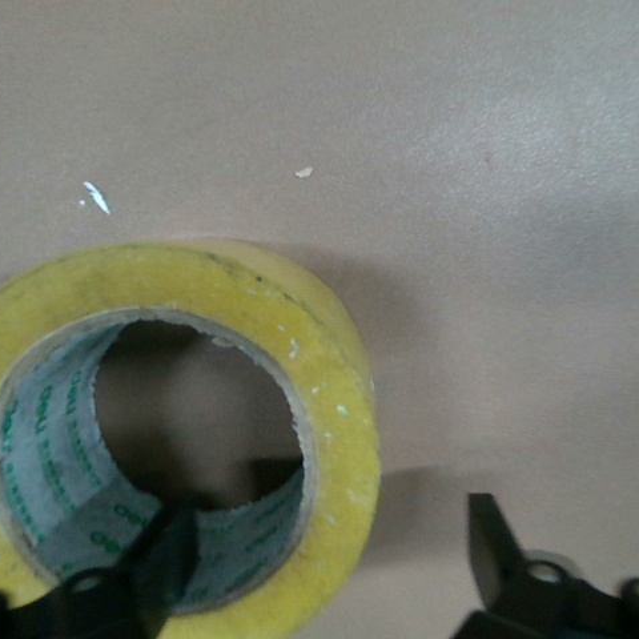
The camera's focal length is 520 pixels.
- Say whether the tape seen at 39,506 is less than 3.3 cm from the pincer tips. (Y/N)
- N
